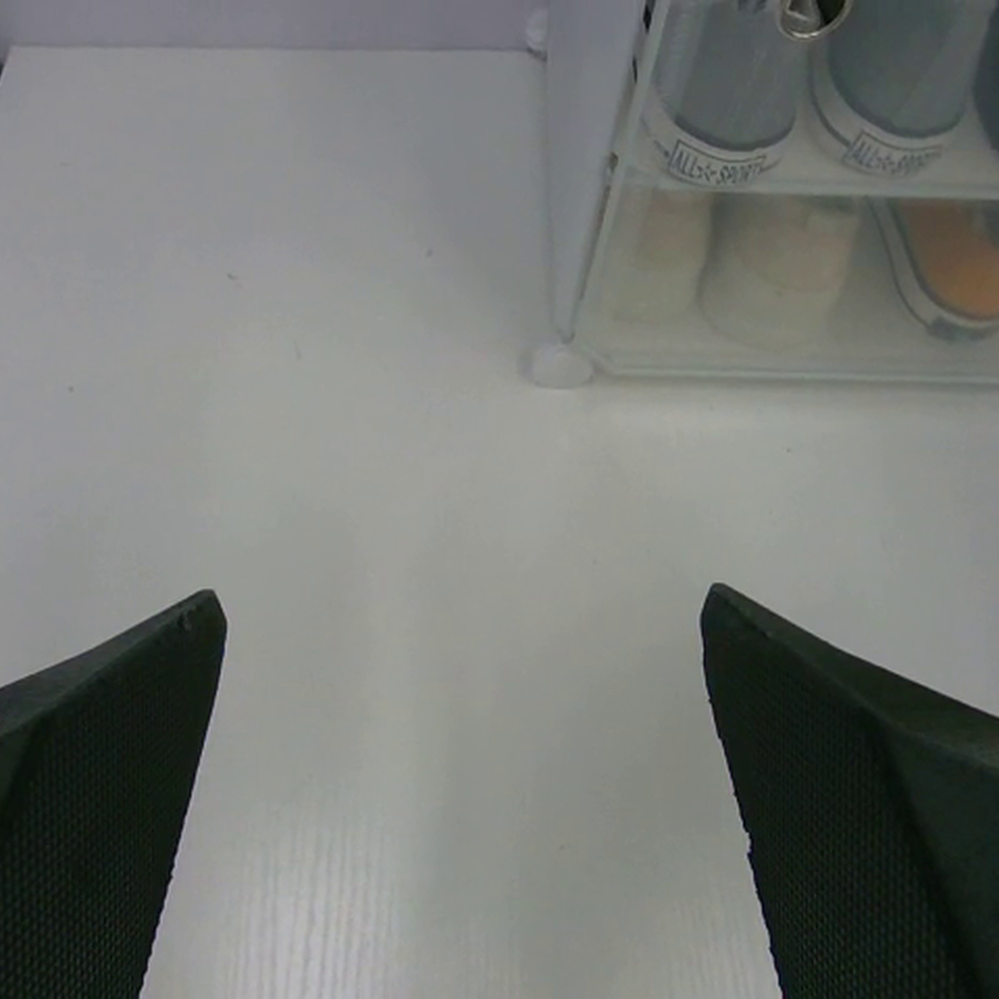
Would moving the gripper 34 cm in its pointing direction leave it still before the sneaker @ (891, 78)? no
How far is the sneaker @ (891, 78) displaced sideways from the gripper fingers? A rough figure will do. right by 18 cm
